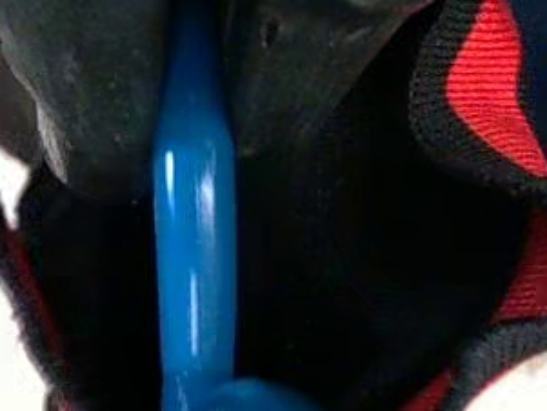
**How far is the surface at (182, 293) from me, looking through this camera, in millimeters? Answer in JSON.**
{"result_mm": 79}

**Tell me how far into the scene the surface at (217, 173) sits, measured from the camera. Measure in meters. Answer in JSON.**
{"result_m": 0.074}

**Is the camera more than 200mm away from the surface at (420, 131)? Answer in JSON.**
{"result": false}

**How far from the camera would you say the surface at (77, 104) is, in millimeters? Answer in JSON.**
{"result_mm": 68}

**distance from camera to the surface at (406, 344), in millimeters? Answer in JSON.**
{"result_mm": 101}

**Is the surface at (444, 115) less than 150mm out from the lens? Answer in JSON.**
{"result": true}

